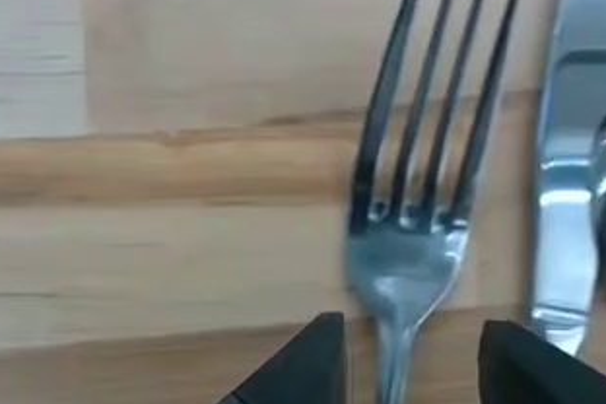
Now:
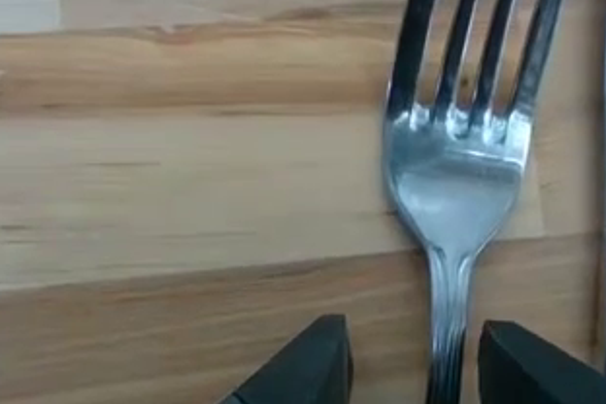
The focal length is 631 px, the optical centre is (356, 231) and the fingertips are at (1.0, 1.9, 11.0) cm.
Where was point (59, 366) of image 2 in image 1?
out of view
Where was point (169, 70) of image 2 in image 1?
[174, 168]
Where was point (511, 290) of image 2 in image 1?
[448, 351]
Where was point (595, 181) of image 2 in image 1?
[523, 259]
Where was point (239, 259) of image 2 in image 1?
[226, 323]
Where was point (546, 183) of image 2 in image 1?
[482, 262]
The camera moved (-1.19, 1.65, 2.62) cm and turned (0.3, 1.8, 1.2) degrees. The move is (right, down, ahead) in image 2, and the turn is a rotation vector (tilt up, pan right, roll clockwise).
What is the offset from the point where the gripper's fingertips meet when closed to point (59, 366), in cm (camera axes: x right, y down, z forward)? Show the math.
In image 1: out of view, so can't triangulate
Depth by eye ≈ 10.6 cm
Right of the camera = (x - centre x) * depth / focal length = (59 - 356) * 10.6 / 631 = -5.0 cm
Down from the camera = (y - centre y) * depth / focal length = (366 - 231) * 10.6 / 631 = 2.3 cm
From the fingertips = (right, down, depth) - fingertips = (-5.0, 2.3, 10.6) - (1.0, 1.9, 11.0) = (-6.0, 0.4, -0.4) cm
Would the fingertips close on that exact spot? no
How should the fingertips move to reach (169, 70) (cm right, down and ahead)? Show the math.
In image 1: (174, 168)
Lens distortion: small
Corrected for the turn = (174, 168) rotated by (-0.3, -1.8, -1.2) degrees = (151, 175)
Disparity in y = 175 - 70 = 105 px
Pixels from centre = 175 - 231 = -56 px
Depth = (focal length * move down - pixels from centre * move ahead) / disparity = (631 * 1.65 - (-56) * 2.62) / 105 = (1041.15 - (-146.72)) / 105 = 1187.87 / 105 = 11.3 cm
Right of the camera = (x - centre x) * depth / focal length = (169 - 356) * 11.3 / 631 = -3.3 cm
Down from the camera = (y - centre y) * depth / focal length = (70 - 231) * 11.3 / 631 = -2.9 cm
From the fingertips = (right, down, depth) - fingertips = (-3.3, -2.9, 11.3) - (1.0, 1.9, 11.0) = (-4.3, -4.8, 0.3) cm
Would the fingertips close on that exact spot? no
